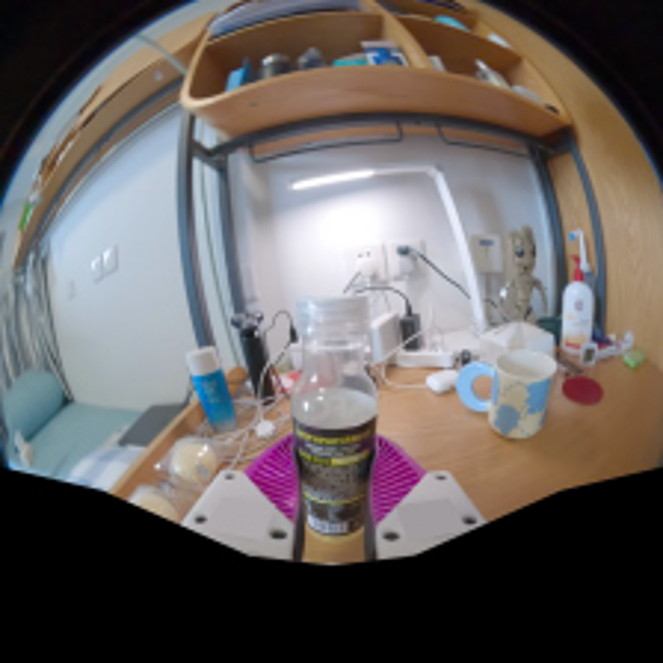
(1) As seen in the photo, which lies farther from the camera: the spot at pixel x=454, y=208 or the spot at pixel x=161, y=374?
Solution: The spot at pixel x=161, y=374
(2) The spot at pixel x=353, y=442 is how far from the spot at pixel x=380, y=368?
Solution: 382 mm
(3) From the camera, how far is the spot at pixel x=380, y=368?
Solution: 475 mm
(4) From where this photo was taken, how far away is the spot at pixel x=439, y=267?
Solution: 550 mm
(5) depth from camera for the spot at pixel x=140, y=392
Solution: 685 mm
(6) Could you estimate how far the spot at pixel x=421, y=155 is from the camera?
Solution: 489 mm
